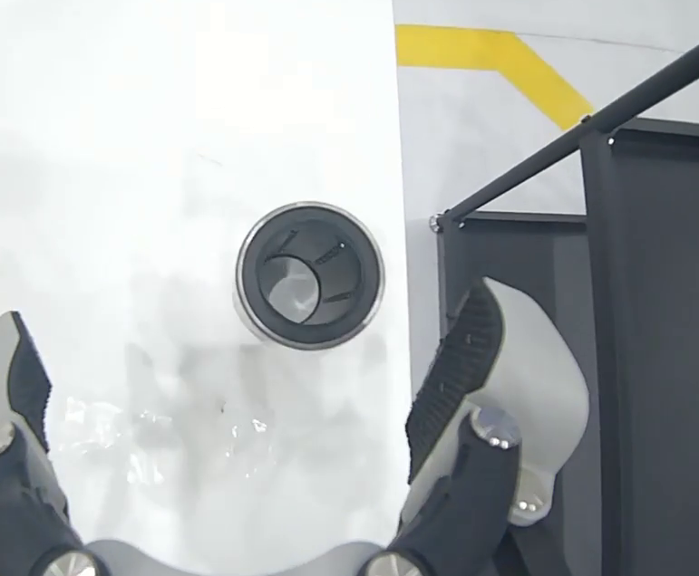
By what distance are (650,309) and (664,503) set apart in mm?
196

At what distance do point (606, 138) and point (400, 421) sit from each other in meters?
0.447

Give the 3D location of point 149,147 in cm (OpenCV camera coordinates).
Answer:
(-10.1, -7.1, 20.2)

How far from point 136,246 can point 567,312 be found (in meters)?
0.857

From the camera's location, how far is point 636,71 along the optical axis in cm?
108.6

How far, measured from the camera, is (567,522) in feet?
2.777

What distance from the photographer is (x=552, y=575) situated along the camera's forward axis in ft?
0.260

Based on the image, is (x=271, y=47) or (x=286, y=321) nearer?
(x=286, y=321)

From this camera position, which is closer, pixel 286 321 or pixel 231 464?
pixel 286 321

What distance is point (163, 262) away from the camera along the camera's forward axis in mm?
198

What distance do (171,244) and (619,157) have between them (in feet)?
1.660

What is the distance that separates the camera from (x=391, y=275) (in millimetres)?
226

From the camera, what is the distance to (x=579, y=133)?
1.769 feet

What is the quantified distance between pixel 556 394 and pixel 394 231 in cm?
15.0

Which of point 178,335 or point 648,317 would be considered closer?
point 178,335

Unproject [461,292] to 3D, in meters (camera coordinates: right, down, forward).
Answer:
(0.196, 0.010, 0.847)

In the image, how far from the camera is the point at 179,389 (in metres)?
0.194

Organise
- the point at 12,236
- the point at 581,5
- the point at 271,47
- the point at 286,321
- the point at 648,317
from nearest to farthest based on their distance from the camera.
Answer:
the point at 286,321 → the point at 12,236 → the point at 271,47 → the point at 648,317 → the point at 581,5

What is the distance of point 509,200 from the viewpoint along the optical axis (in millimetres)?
922

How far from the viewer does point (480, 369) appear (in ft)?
0.302

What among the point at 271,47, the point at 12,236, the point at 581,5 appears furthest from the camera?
the point at 581,5

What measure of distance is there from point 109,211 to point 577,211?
0.949 meters

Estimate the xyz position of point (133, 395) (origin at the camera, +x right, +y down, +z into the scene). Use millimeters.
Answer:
(-103, 52, 188)
